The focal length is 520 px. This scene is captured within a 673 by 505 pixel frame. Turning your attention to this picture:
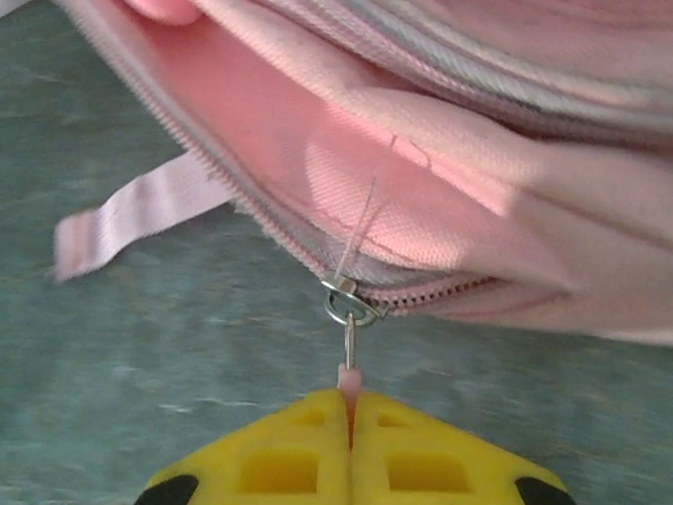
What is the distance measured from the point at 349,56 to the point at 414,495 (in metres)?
0.089

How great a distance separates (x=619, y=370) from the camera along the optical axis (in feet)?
0.442

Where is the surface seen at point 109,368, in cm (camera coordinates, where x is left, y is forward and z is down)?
(8.1, 19.0, 4.1)

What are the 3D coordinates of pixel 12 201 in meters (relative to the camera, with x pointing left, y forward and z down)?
(0.143, 0.231, -0.023)

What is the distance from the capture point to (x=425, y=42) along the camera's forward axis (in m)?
0.109

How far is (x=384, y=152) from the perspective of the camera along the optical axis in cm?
11.6

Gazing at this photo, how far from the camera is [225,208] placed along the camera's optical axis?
0.192 metres

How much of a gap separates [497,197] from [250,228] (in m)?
0.099

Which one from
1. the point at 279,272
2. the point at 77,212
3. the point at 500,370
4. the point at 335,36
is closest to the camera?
the point at 335,36

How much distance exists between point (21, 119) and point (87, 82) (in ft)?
0.127

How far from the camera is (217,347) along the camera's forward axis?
177mm

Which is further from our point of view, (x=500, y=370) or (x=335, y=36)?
(x=500, y=370)

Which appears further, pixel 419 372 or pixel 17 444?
pixel 17 444

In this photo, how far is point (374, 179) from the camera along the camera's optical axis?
0.113m

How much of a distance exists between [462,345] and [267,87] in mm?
89

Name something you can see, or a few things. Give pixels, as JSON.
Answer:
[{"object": "slider", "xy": [348, 306]}]

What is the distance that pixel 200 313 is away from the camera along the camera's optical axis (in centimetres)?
18.3

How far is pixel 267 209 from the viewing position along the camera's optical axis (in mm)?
116
